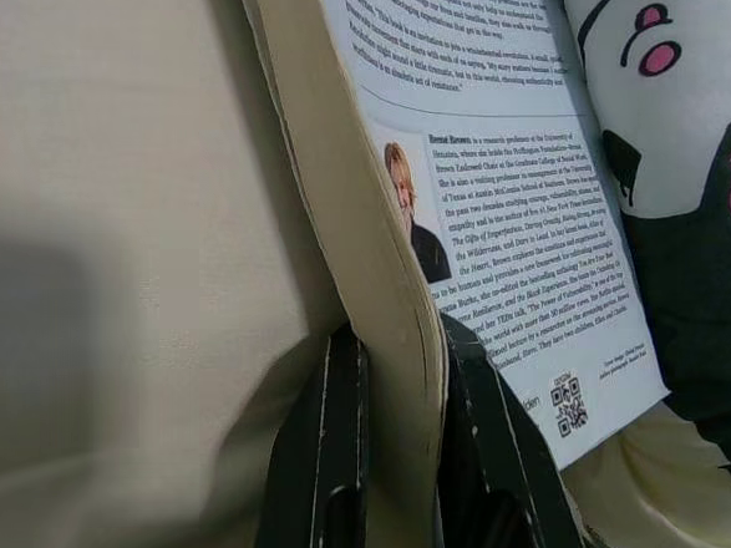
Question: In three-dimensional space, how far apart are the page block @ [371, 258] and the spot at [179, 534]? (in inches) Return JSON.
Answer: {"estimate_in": 2}

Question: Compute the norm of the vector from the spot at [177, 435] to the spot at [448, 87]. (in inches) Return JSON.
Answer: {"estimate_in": 4}

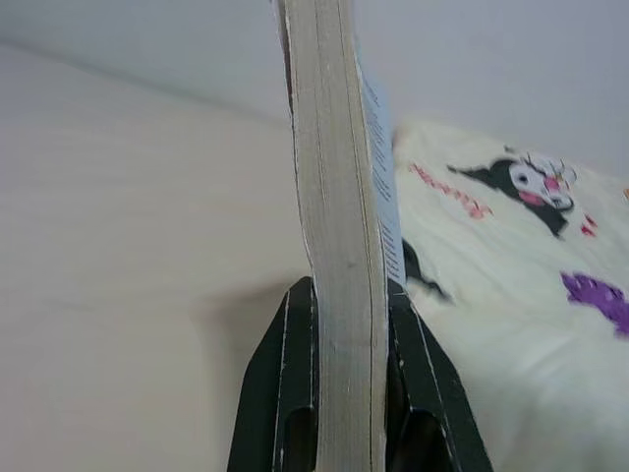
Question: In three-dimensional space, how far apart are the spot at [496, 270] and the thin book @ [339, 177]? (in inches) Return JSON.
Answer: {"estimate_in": 17}

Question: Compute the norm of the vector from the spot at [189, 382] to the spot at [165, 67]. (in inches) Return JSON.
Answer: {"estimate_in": 29}

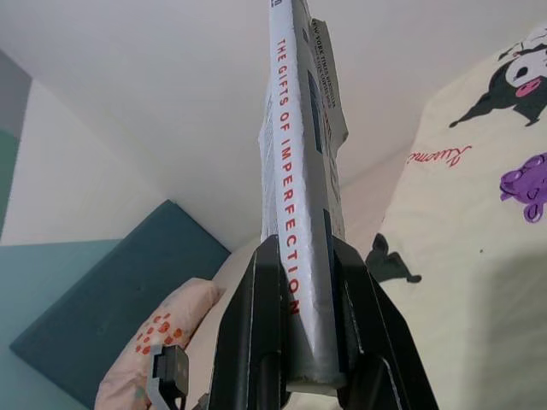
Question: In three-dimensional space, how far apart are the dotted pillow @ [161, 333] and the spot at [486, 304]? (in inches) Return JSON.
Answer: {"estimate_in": 42}

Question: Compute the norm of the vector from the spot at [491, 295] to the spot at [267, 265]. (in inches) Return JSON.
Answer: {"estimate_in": 14}

